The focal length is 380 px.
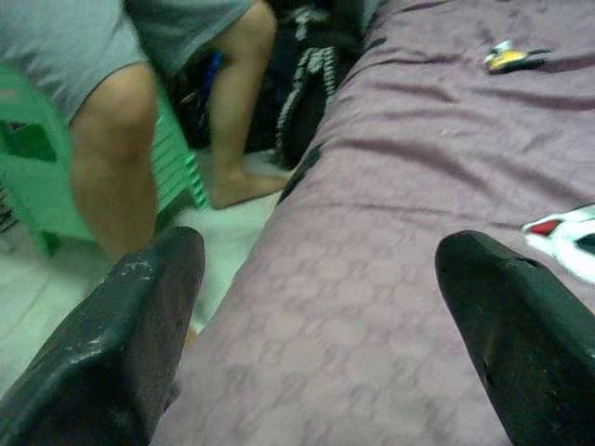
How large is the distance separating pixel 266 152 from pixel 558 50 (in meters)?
0.812

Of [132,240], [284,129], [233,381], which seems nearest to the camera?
[233,381]

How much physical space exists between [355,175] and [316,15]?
0.845 metres

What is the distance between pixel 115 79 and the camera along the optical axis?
45.5cm

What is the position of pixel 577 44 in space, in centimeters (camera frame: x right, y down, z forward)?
(44.1, -28.2, 60.2)

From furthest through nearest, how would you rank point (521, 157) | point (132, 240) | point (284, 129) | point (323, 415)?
point (284, 129) → point (132, 240) → point (521, 157) → point (323, 415)

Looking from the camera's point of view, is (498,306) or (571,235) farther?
(571,235)

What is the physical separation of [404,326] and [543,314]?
0.463 feet

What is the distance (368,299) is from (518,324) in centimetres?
14.8

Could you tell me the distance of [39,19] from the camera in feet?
1.476

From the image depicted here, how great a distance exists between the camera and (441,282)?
10.1 cm

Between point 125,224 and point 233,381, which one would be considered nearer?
point 233,381

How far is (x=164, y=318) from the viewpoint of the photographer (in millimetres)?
73

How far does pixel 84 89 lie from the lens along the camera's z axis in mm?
450

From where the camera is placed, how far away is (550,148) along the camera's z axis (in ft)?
1.138

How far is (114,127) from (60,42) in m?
0.112

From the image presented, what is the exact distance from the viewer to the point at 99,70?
45.0 cm

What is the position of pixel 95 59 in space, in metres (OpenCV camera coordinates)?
(-0.243, -0.194, 0.452)

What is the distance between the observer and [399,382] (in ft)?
0.577

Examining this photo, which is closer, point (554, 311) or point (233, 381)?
point (554, 311)

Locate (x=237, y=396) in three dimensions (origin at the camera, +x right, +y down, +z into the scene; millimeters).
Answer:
(-29, 82, 178)

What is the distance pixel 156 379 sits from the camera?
0.071 m

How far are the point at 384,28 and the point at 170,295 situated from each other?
35.26 inches
